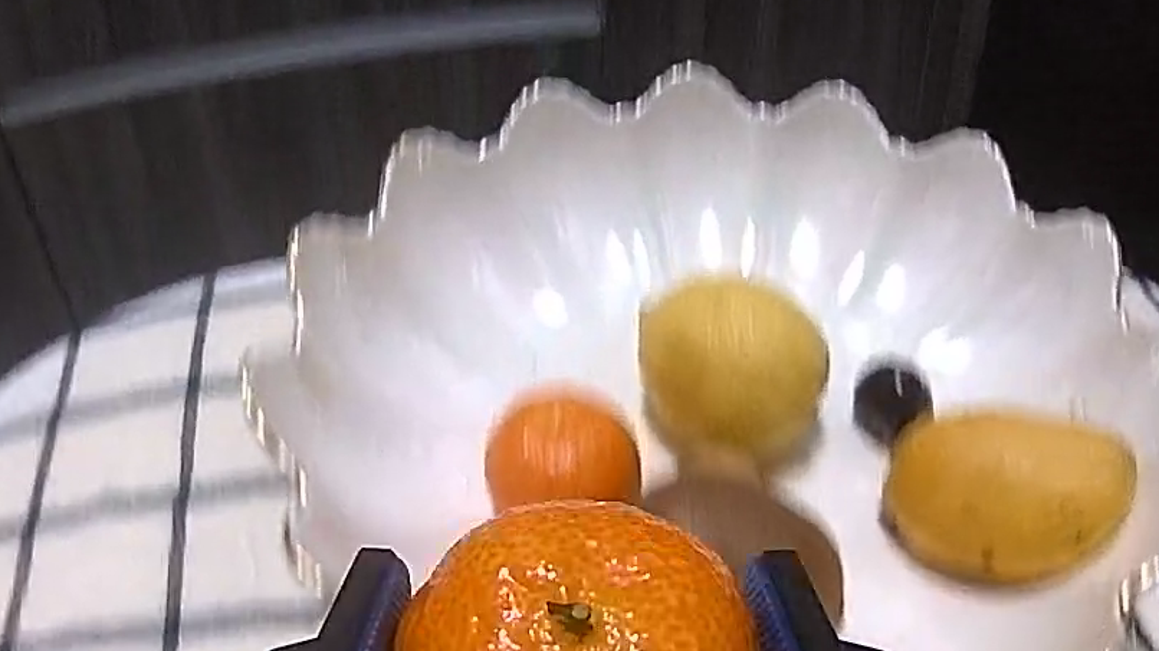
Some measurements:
### To grasp the lemon seen at [732, 358], what opening width is needed? Answer in mm. Answer in a sentence.
The real-world width of the lemon seen at [732, 358] is close to 58 mm.

### Guess how far the lemon seen at [732, 358] is from the lens. Answer in mm. Answer in a sentence.
The camera is separated from the lemon seen at [732, 358] by 256 mm.

### Camera-wise, the bowl seen at [501, 268] or the dark round fruit seen at [892, 397], which is closer? Answer in a sentence.
Comparing how far the bowl seen at [501, 268] and the dark round fruit seen at [892, 397] are from the camera, the nearer is the dark round fruit.

